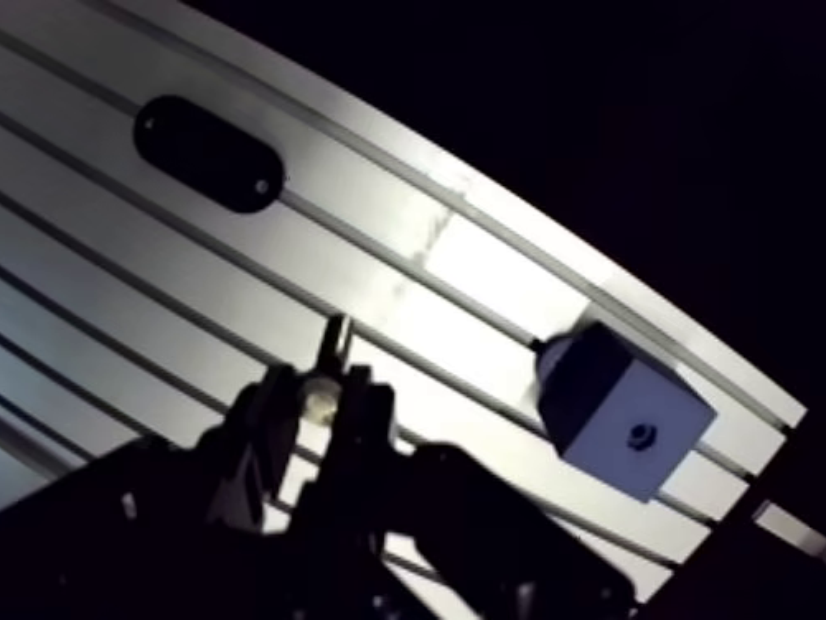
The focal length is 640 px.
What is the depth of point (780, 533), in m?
1.701
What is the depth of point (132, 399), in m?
0.409
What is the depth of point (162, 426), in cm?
41.7
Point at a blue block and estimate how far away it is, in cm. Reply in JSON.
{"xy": [624, 413], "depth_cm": 35.5}
